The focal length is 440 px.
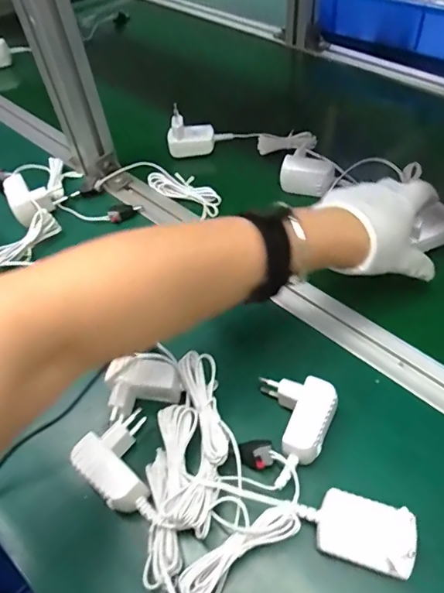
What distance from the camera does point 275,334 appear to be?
40.5 centimetres

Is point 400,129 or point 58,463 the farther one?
point 400,129

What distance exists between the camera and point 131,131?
3.006ft

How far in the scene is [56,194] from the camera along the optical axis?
0.529 m

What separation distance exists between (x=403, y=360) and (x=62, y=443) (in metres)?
0.301

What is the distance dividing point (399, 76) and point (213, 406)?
65.9cm

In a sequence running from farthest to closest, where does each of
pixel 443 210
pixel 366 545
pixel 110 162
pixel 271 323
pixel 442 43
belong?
1. pixel 442 43
2. pixel 110 162
3. pixel 443 210
4. pixel 271 323
5. pixel 366 545

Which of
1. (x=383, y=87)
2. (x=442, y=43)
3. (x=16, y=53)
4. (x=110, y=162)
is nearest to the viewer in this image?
(x=110, y=162)

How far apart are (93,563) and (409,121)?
1242mm

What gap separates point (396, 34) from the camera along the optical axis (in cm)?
70.6

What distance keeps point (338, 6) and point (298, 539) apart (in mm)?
771

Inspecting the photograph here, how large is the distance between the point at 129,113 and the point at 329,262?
73.0cm

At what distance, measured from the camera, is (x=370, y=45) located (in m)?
0.743

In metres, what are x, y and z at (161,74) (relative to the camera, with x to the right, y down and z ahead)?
(-0.128, -0.468, 0.934)

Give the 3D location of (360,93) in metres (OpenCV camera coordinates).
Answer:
(0.364, -0.533, 1.161)

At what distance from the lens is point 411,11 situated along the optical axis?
672mm

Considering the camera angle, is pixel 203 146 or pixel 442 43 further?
pixel 442 43

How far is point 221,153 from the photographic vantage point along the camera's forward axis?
1.947ft

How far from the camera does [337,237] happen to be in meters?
0.333

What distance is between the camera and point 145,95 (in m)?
0.920

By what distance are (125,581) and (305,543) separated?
0.150m

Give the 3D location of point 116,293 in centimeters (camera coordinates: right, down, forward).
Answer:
(-5.9, -0.2, 24.6)
